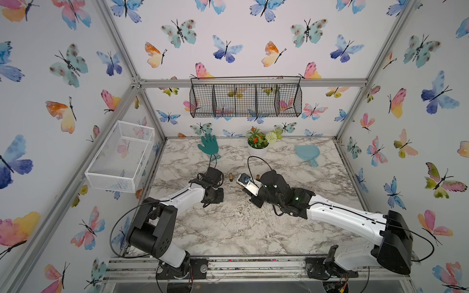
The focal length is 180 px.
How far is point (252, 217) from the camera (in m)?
0.899
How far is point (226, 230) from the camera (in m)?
0.857
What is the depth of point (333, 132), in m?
1.227
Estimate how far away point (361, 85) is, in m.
0.958
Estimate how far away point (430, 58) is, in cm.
65.2
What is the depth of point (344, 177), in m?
1.041
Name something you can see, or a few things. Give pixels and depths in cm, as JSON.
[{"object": "potted flower plant white pot", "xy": [258, 142], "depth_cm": 100.6}, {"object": "green rubber glove", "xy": [210, 147], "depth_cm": 118.9}]
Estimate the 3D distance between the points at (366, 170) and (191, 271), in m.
1.028
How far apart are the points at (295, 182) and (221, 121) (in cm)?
58.2
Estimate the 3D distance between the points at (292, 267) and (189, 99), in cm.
88.3
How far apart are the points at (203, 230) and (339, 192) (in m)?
0.728
